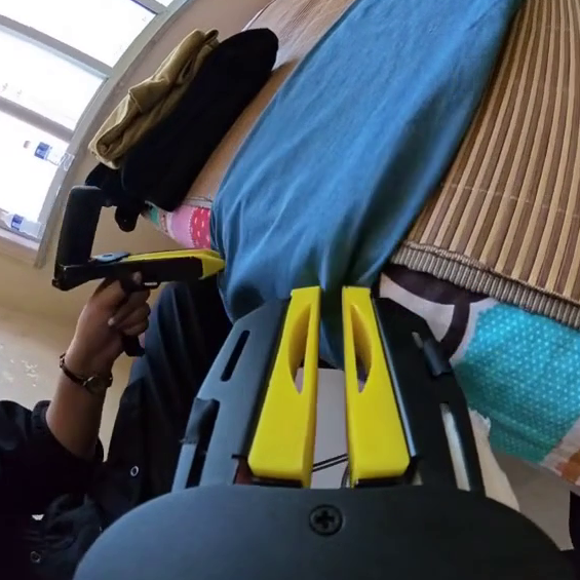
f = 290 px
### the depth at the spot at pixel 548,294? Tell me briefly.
The depth is 8.4 centimeters.

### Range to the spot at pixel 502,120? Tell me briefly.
That's 11.5 centimeters.

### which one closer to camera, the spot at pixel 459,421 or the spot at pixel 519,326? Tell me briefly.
It looks like the spot at pixel 459,421 is nearer.

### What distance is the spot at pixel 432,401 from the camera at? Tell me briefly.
The spot at pixel 432,401 sits about 6.6 centimeters away.

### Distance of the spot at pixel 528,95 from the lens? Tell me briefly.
About 10.6 centimeters from the camera.

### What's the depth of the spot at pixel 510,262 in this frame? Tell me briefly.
The camera is 9.8 centimeters from the spot at pixel 510,262.

